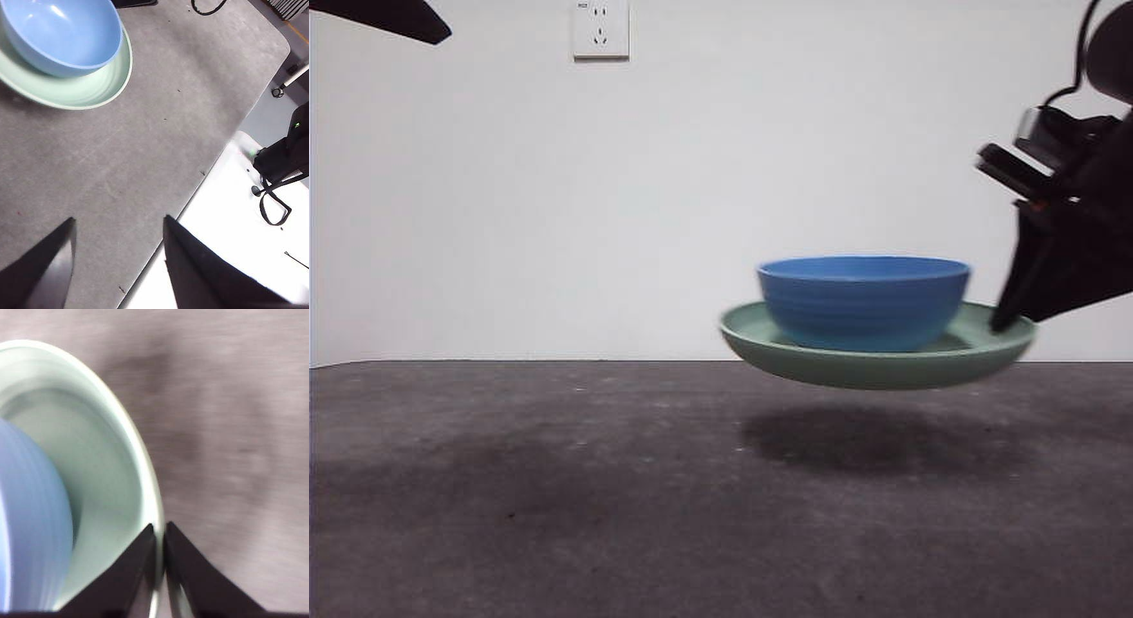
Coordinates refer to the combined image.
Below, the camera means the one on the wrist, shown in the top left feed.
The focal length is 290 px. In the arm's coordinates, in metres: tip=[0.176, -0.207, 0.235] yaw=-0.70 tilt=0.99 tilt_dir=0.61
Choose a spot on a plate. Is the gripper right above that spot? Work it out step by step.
Plate: at (71, 90)
Where the gripper would land: (44, 296)
Error right in the picture ~ -0.002 m
Error up in the picture ~ 0.261 m
Picture right, in the arm's axes = (cos(yaw), sin(yaw)) = (cos(-0.70), sin(-0.70)) = (0.765, -0.644)
Picture up, in the arm's axes = (-sin(yaw), cos(yaw)) = (0.644, 0.765)
Move = error right * picture right + error up * picture up = -0.002 * (0.765, -0.644) + 0.261 * (0.644, 0.765) = (0.167, 0.201) m
New position = tip + move = (0.176, -0.207) + (0.167, 0.201) = (0.343, -0.006) m
Distance to move = sqrt(0.167**2 + 0.201**2) = 0.261 m
Lined up (within 0.02 m)? 0.261 >= 0.02, so no
